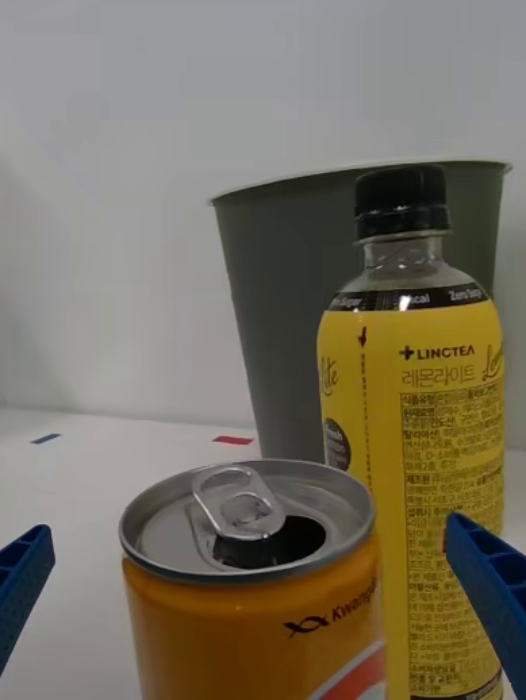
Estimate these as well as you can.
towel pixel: Towel not visible.
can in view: Yes.
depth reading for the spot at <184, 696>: 8.8 cm.
